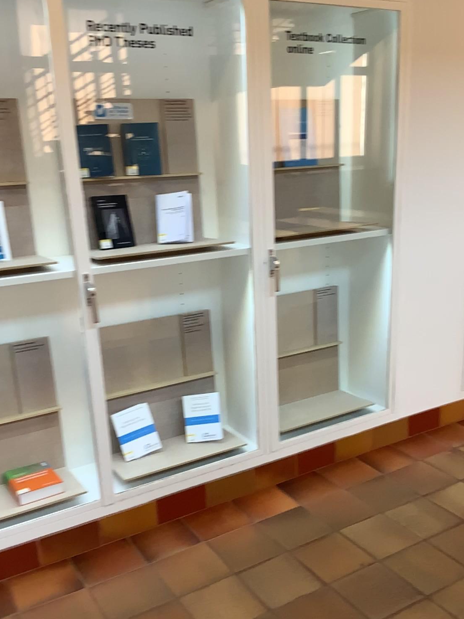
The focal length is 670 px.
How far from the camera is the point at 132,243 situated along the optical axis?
9.32 feet

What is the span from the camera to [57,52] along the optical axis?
2627 mm

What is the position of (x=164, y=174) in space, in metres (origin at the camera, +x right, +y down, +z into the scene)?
(-0.30, -0.59, 2.98)

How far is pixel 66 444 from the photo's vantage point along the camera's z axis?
296 centimetres

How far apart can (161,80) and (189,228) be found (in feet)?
2.10

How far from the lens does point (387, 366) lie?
11.3 feet

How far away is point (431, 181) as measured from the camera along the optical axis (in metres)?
3.37

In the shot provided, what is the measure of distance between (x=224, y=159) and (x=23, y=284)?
1039 millimetres

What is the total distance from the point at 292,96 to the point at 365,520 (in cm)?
202

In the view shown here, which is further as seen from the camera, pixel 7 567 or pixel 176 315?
pixel 176 315

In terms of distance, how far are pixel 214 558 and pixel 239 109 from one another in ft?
6.01

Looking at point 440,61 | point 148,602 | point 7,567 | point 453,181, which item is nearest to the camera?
point 148,602

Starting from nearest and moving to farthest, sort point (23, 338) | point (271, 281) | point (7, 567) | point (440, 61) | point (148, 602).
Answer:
point (148, 602), point (7, 567), point (23, 338), point (271, 281), point (440, 61)

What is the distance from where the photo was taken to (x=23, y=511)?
2686mm

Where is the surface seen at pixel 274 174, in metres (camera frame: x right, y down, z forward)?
(0.21, -0.66, 3.29)

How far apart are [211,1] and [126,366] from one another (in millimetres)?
1598

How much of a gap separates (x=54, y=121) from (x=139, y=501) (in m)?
1.60

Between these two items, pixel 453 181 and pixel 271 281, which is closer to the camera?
pixel 271 281

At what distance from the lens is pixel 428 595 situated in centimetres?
232

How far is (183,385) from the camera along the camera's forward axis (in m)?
3.24

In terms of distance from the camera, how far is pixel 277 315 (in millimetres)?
3470

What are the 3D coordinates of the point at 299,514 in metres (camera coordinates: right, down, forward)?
(0.30, 0.90, 2.90)

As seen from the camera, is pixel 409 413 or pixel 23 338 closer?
pixel 23 338
